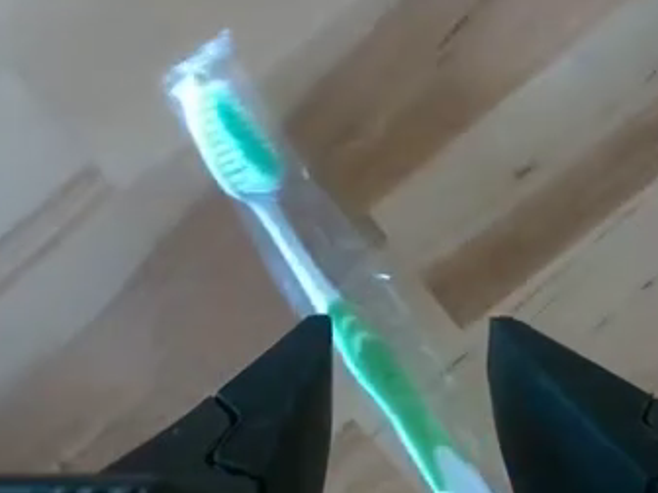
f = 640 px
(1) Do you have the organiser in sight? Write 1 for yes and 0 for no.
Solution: 0
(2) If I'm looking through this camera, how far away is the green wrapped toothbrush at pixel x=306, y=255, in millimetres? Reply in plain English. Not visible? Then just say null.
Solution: The photo places the green wrapped toothbrush at pixel x=306, y=255 at a depth of 178 mm.
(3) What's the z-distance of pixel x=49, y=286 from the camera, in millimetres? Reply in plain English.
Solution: The z-distance from the camera to pixel x=49, y=286 is 179 mm.
